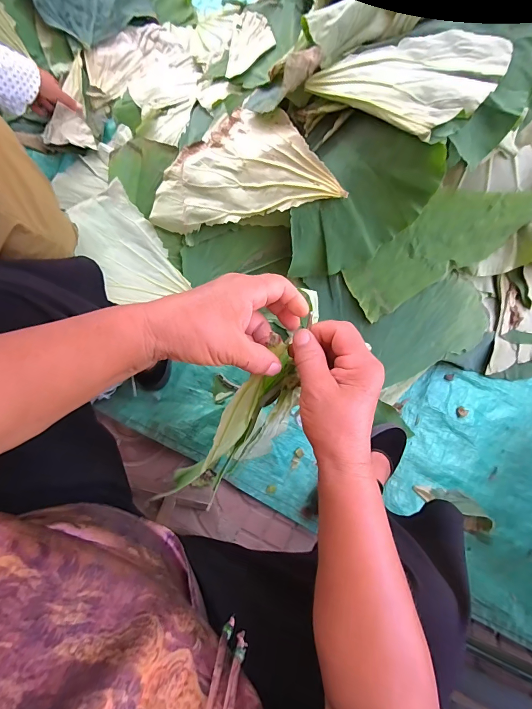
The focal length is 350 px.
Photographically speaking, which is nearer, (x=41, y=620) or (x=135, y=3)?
(x=41, y=620)

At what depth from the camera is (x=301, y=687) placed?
0.32 metres

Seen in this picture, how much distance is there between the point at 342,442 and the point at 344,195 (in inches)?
19.63

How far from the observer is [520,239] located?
657 mm

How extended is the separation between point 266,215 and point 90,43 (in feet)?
2.33

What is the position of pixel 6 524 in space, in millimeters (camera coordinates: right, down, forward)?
(-154, 101, 206)

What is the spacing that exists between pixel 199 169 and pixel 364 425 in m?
0.68

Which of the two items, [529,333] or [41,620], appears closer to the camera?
[41,620]

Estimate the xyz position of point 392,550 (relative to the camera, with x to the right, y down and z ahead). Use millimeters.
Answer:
(96, 148, 262)

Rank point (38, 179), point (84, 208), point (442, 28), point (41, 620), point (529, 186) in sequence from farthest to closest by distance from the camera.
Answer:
1. point (84, 208)
2. point (529, 186)
3. point (442, 28)
4. point (38, 179)
5. point (41, 620)

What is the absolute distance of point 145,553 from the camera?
339mm

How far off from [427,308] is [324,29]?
20.29 inches

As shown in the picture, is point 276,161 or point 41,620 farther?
point 276,161

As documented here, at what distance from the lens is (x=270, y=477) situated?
71.7cm

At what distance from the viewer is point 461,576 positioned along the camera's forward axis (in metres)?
0.37

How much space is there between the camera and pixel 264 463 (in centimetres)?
72.2

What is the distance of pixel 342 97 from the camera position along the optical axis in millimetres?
570

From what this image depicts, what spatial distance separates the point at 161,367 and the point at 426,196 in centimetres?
58.8

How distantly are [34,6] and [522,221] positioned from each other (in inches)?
48.35

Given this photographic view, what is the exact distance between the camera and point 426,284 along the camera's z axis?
2.241ft

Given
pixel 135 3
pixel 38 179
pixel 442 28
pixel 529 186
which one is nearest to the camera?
pixel 38 179

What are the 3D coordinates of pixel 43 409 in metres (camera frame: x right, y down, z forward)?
(-0.150, 0.037, 0.234)

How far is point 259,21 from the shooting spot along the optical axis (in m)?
0.76
